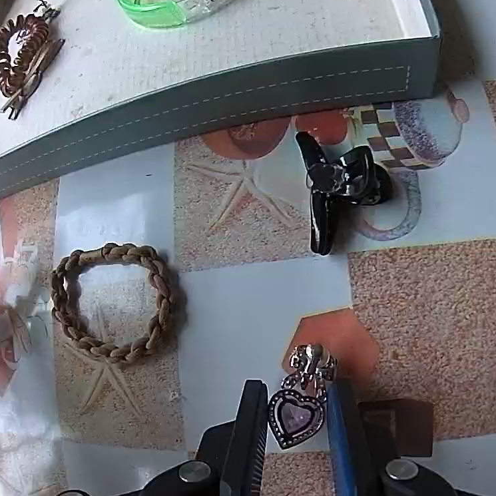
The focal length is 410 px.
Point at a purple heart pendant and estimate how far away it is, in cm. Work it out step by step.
Pixel: (297, 417)
Opposite edges: (288, 448), (313, 343)
Size in pixels = √((313 − 288)² + (448 − 343)²) = 108 px
True size ≈ 3.4 cm
Distance = focal length × true size / size in pixels = 410 × 3.4 / 108 = 12.9 cm
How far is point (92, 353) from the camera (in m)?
0.146
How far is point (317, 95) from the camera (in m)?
0.135
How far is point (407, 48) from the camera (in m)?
0.109
